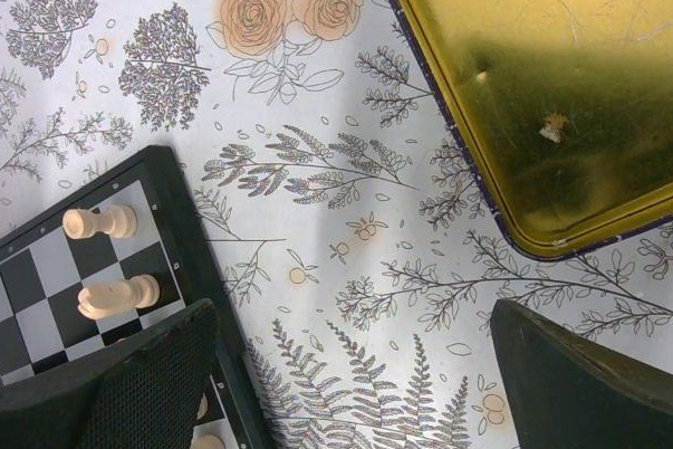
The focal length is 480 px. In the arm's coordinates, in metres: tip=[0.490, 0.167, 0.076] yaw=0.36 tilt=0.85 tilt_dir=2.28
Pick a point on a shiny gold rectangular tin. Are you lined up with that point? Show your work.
Shiny gold rectangular tin: pixel (634, 86)
Going straight down, the gripper lands at: (415, 279)
Error right in the picture ~ 0.083 m
Error up in the picture ~ 0.075 m
Picture right, in the arm's axes = (cos(yaw), sin(yaw)) = (cos(0.36), sin(0.36)) = (0.936, 0.352)
Picture up, in the arm's axes = (-sin(yaw), cos(yaw)) = (-0.352, 0.936)
Move = error right * picture right + error up * picture up = 0.083 * (0.936, 0.352) + 0.075 * (-0.352, 0.936) = (0.051, 0.099) m
Target = tip + move = (0.490, 0.167) + (0.051, 0.099) = (0.541, 0.266) m
Length of the move = sqrt(0.051**2 + 0.099**2) = 0.111 m
Lined up (within 0.02 m)? 0.111 >= 0.02, so no
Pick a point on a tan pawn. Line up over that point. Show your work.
Tan pawn: pixel (115, 222)
Going straight down, the gripper lands at: (415, 279)
Error right in the picture ~ -0.146 m
Error up in the picture ~ 0.026 m
Picture right, in the arm's axes = (cos(yaw), sin(yaw)) = (cos(0.36), sin(0.36)) = (0.936, 0.352)
Picture up, in the arm's axes = (-sin(yaw), cos(yaw)) = (-0.352, 0.936)
Move = error right * picture right + error up * picture up = -0.146 * (0.936, 0.352) + 0.026 * (-0.352, 0.936) = (-0.146, -0.027) m
Target = tip + move = (0.490, 0.167) + (-0.146, -0.027) = (0.344, 0.140) m
Length of the move = sqrt((-0.146)**2 + (-0.027)**2) = 0.148 m
Lined up before the move (within 0.02 m)? 0.148 >= 0.02, so no
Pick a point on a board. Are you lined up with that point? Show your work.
Board: pixel (0, 302)
Going straight down, the gripper lands at: (415, 279)
Error right in the picture ~ -0.258 m
Error up in the picture ~ -0.024 m
Picture right, in the arm's axes = (cos(yaw), sin(yaw)) = (cos(0.36), sin(0.36)) = (0.936, 0.352)
Picture up, in the arm's axes = (-sin(yaw), cos(yaw)) = (-0.352, 0.936)
Move = error right * picture right + error up * picture up = -0.258 * (0.936, 0.352) + (-0.024) * (-0.352, 0.936) = (-0.233, -0.113) m
Target = tip + move = (0.490, 0.167) + (-0.233, -0.113) = (0.257, 0.054) m
Length of the move = sqrt((-0.233)**2 + (-0.113)**2) = 0.259 m
Lined up (within 0.02 m)? 0.259 >= 0.02, so no
